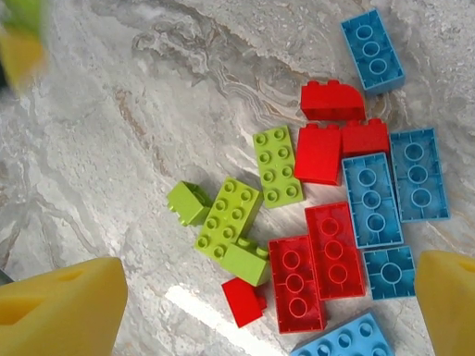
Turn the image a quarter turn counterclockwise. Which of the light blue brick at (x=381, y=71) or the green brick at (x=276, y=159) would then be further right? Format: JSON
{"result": "the green brick"}
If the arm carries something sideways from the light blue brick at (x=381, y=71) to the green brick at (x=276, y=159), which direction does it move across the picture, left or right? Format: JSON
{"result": "left"}
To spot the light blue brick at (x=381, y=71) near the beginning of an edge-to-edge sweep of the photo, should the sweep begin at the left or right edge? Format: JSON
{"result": "right"}
